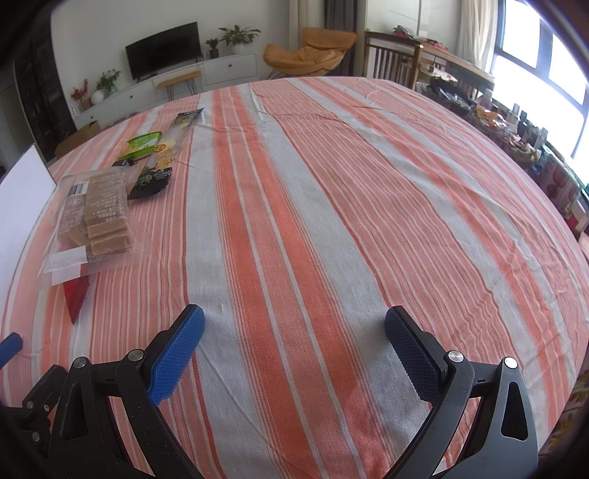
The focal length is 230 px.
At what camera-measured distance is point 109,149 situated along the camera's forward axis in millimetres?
271

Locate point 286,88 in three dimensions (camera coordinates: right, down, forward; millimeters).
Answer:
(-10, -302, 370)

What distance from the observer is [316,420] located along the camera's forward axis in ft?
0.273

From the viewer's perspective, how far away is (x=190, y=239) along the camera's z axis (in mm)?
150

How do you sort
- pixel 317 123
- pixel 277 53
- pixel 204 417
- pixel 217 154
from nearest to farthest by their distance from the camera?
pixel 204 417
pixel 217 154
pixel 317 123
pixel 277 53

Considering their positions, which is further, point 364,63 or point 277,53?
point 364,63

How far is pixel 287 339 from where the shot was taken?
110 millimetres

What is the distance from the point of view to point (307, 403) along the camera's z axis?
0.089 m

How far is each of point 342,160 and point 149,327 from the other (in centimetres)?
21.1

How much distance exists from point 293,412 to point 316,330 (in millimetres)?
45

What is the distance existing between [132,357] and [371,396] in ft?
0.354

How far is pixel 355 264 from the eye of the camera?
13.6 centimetres

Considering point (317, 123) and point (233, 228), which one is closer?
point (233, 228)

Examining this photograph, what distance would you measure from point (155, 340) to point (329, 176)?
17.4 centimetres

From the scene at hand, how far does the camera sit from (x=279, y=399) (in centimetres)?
9.0

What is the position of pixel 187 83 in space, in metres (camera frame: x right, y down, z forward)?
(-1.156, -1.775, 1.866)

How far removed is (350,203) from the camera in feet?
0.547
